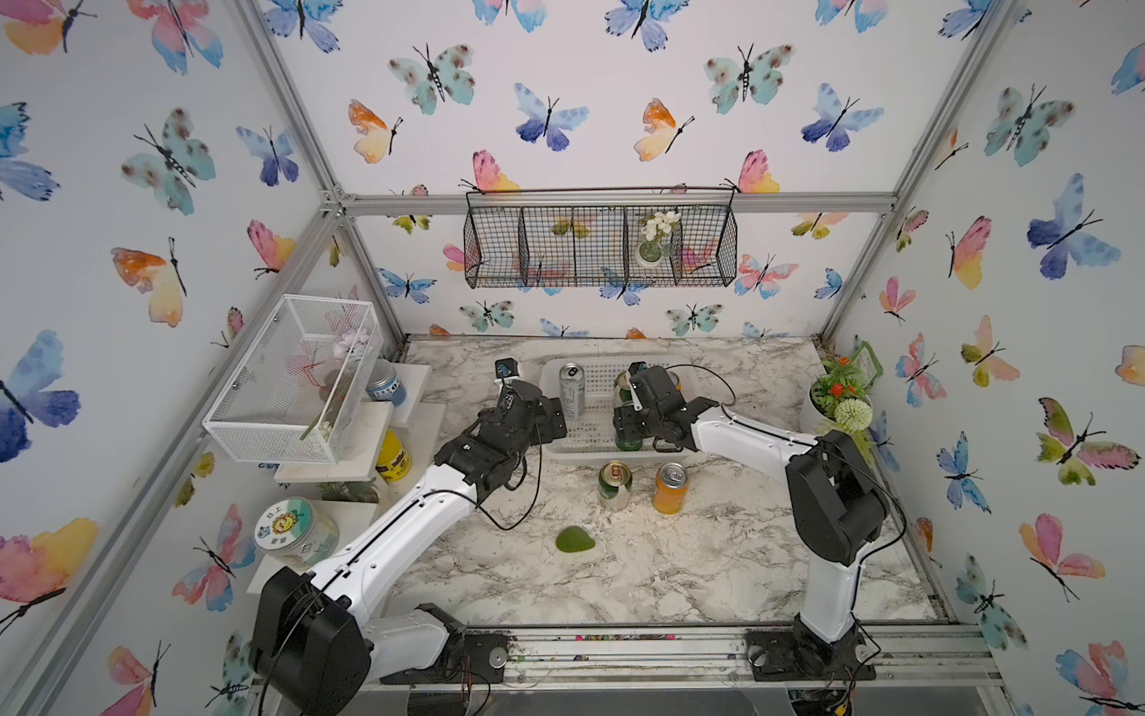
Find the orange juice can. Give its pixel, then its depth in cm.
(671, 480), 84.5 cm
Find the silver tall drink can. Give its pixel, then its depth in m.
(572, 375), 0.959 m
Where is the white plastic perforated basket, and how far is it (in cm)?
(590, 437), 102.9 cm
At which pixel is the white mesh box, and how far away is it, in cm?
(315, 360), 92.6 cm
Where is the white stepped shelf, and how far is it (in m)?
(353, 485), 0.851 m
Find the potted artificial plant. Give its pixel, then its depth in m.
(842, 400), 0.910 m
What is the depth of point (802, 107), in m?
0.840
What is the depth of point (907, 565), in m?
0.855
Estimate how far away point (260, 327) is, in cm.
69.3
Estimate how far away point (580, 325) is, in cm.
123.5
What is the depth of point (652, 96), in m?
0.830
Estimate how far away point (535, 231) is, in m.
0.986
